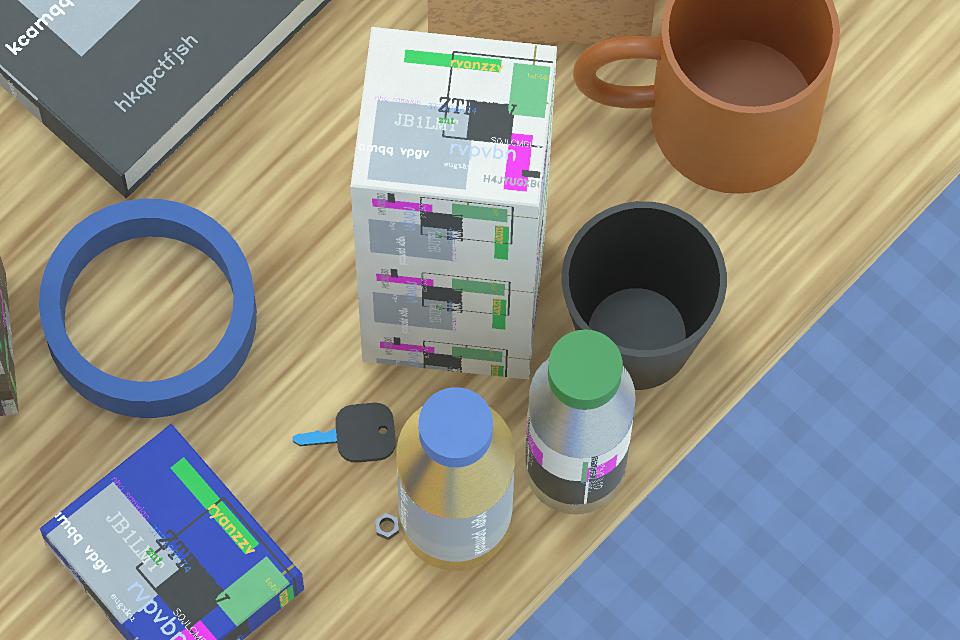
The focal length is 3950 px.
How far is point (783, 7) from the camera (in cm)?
174.2
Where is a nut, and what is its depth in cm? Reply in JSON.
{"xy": [383, 519], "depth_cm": 171.4}
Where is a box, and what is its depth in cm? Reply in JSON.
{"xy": [172, 549], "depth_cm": 168.4}
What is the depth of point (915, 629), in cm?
243.6
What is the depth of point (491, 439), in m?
1.60
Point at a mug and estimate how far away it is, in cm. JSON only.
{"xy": [732, 71], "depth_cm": 178.3}
